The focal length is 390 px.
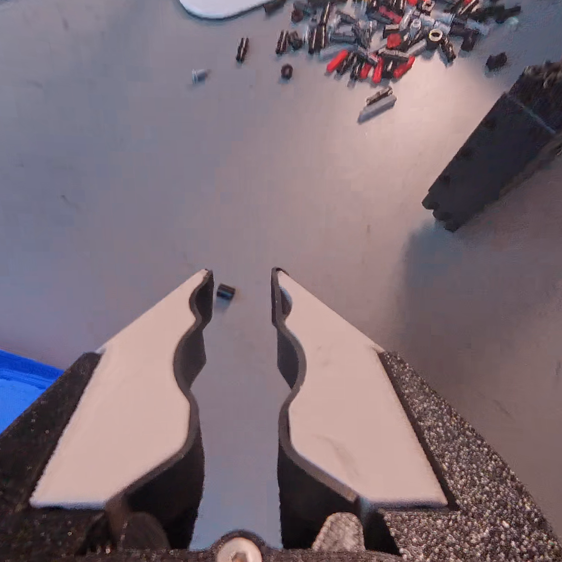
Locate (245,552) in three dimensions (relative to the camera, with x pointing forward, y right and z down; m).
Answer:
(0.049, -0.005, 0.038)

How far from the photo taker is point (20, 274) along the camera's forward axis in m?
0.211

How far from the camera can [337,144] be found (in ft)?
0.789

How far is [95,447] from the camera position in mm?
67

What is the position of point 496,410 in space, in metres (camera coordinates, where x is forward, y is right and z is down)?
(0.189, 0.102, 0.063)

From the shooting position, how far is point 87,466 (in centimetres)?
6.3

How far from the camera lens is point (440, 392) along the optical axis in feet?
0.627

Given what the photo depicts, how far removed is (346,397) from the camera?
0.272 feet

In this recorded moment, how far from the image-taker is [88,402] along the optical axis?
3.00 inches

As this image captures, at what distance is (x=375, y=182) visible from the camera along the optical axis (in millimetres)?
232

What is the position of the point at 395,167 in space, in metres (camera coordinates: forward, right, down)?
(0.235, 0.064, -0.063)

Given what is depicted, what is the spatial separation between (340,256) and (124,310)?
0.400 ft

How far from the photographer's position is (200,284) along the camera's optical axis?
0.124m
